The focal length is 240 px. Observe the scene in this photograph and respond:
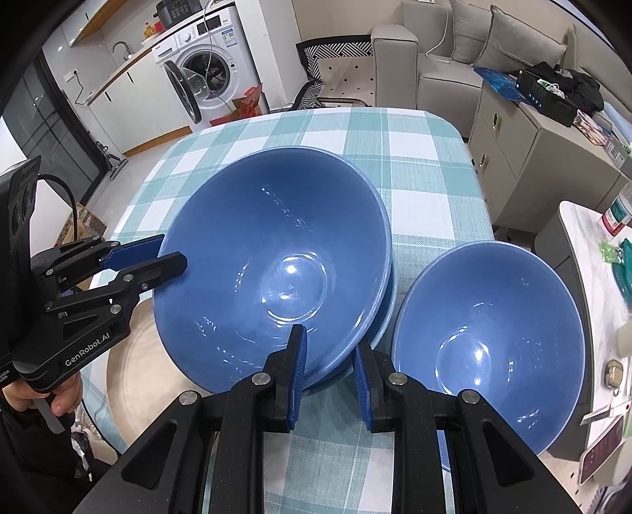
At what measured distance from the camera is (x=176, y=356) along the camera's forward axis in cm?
12.4

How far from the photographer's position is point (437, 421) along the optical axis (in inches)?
2.49

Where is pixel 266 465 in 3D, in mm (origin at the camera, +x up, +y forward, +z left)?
(-182, 172, 59)

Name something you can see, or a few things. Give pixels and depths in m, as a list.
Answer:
- large glossy blue ceramic bowl (273, 273): 0.202 m
- smaller blue bowl (490, 344): 0.172 m

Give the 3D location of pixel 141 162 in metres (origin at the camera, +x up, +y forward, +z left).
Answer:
(0.962, 1.462, 1.605)

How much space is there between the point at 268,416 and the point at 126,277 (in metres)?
0.12

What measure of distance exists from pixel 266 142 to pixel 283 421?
439mm

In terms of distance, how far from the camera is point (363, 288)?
0.14 meters

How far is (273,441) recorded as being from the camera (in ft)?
0.60

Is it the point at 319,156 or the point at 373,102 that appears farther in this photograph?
the point at 373,102

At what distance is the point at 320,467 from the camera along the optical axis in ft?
0.55

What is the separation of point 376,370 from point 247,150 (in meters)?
0.43

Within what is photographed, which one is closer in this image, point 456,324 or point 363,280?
point 363,280

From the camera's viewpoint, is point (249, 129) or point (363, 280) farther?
point (249, 129)

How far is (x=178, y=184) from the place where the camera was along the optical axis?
380 mm

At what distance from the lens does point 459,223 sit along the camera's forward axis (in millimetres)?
255

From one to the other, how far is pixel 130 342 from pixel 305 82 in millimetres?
1794

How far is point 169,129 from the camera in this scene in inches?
53.52
